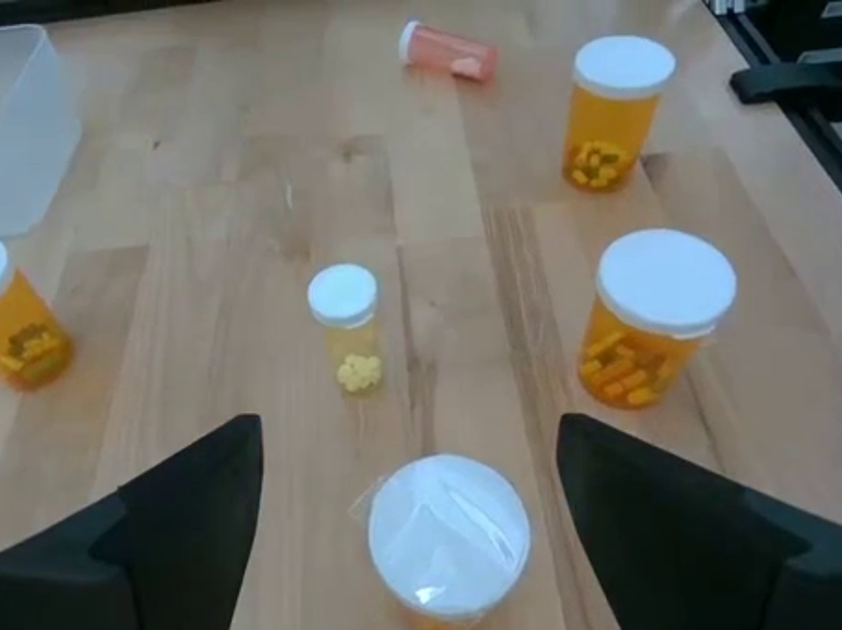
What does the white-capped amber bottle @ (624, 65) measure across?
4.2 cm.

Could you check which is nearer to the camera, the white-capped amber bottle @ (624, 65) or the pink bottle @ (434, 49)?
The white-capped amber bottle.

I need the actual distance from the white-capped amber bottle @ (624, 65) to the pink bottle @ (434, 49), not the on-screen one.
15.0 cm.

